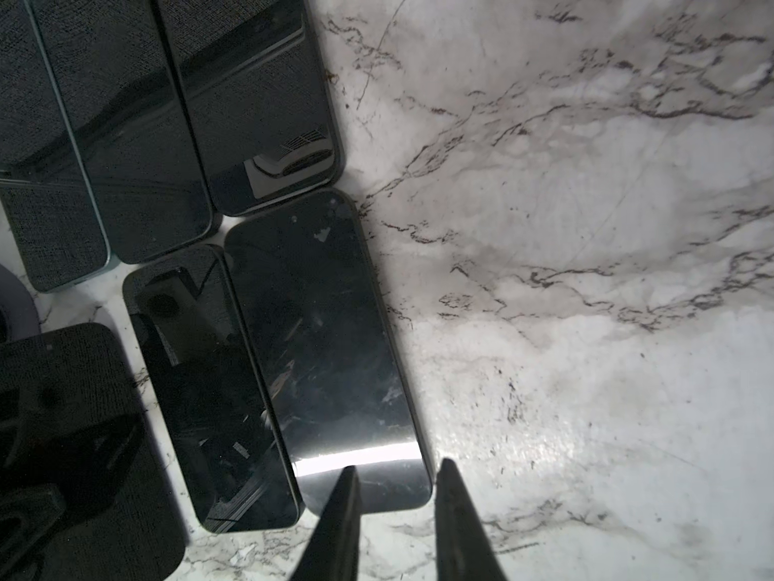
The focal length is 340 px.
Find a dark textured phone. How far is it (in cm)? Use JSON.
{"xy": [185, 315], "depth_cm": 18.3}
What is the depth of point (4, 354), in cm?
17.2
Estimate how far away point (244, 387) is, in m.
0.179
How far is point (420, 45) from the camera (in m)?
0.144
